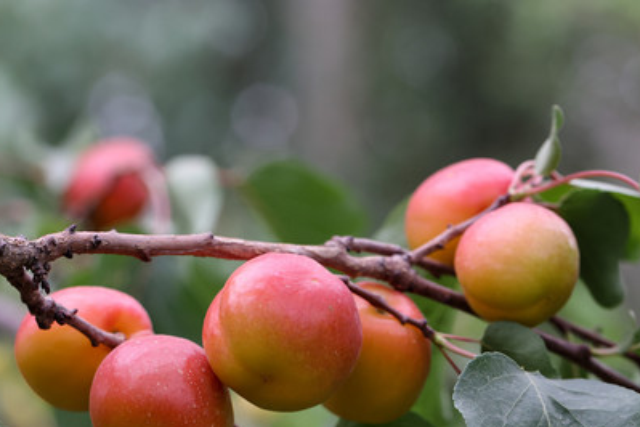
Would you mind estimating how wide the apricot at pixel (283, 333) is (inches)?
roughly 1.7 inches
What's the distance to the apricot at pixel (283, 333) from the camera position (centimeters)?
roughly 35.1 centimeters
